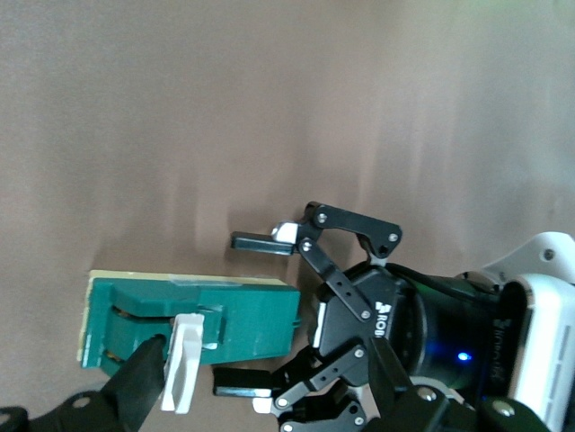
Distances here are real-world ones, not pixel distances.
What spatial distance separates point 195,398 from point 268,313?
7.8 cm

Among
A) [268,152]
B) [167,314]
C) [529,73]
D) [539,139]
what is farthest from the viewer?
[539,139]

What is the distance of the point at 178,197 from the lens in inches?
8.16

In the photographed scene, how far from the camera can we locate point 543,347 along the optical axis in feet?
0.524

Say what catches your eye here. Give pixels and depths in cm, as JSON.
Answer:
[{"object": "toggle", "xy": [184, 359], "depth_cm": 13.3}]

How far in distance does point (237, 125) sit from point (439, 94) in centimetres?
20.4

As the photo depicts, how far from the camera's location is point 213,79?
21.0cm

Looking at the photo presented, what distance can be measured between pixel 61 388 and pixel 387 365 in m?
0.175

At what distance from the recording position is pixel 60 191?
0.176 meters

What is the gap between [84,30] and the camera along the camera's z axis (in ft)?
0.568

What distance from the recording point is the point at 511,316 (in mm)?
173

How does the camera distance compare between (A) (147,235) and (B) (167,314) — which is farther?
(A) (147,235)

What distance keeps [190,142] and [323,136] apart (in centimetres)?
9.9

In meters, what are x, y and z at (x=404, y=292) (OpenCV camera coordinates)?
(0.068, 0.044, 0.204)

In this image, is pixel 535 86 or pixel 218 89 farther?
pixel 535 86

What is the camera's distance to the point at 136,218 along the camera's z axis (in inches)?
7.73

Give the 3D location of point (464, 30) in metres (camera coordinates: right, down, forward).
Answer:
(0.166, -0.178, 0.327)

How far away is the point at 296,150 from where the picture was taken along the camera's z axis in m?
0.246
